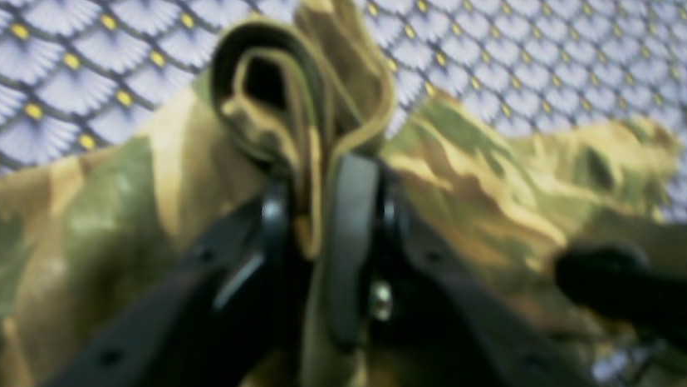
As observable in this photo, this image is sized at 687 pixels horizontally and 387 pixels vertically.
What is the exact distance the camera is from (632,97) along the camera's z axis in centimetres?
34.7

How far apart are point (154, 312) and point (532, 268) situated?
22.0 centimetres

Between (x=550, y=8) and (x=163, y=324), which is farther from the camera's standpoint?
(x=550, y=8)

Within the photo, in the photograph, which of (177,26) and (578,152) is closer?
(177,26)

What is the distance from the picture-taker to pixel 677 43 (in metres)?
0.39

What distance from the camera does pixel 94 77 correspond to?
202mm

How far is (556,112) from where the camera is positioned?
1.027 ft

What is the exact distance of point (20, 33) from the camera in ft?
0.64

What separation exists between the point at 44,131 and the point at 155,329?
0.535ft

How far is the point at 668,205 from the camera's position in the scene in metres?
0.33

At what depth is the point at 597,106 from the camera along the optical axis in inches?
12.97

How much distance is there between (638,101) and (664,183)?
2.51 inches

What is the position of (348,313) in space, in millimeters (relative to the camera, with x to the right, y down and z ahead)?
(1, 26, 95)

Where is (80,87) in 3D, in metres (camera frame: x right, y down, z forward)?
(-0.118, -0.047, 0.199)

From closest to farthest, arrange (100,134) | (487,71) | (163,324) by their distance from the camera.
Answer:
(163,324)
(100,134)
(487,71)

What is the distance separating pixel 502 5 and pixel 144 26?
0.781 feet

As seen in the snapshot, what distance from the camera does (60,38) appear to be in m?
0.20

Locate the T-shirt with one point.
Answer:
(56,247)
